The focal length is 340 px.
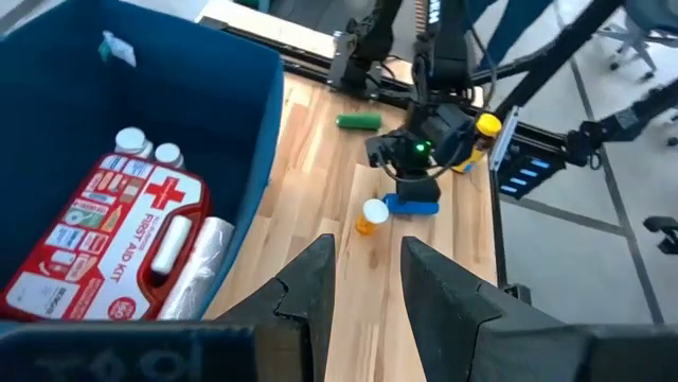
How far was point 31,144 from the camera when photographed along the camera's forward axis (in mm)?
404

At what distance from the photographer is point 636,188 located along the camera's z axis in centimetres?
248.9

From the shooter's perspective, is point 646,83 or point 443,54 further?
point 646,83

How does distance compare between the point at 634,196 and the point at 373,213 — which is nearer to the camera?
the point at 373,213

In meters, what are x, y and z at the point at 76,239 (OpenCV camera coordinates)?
(-0.337, 0.057, 0.433)

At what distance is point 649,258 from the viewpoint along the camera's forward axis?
214.8 cm

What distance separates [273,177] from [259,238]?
12.8 centimetres

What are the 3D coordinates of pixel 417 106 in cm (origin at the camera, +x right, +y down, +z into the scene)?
(11.8, -13.4, 52.7)

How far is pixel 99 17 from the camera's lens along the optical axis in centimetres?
44.0

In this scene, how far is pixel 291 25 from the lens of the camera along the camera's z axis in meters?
0.899

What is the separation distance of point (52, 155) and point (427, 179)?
1.725 feet

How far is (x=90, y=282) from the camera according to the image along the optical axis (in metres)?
0.413

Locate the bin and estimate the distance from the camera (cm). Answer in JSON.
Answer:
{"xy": [229, 117], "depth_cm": 54.8}

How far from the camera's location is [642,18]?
9.979 ft

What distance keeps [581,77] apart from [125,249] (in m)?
3.775

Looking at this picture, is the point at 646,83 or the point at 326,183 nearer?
the point at 326,183

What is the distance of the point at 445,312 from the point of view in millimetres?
72

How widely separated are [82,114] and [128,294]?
25.4 centimetres
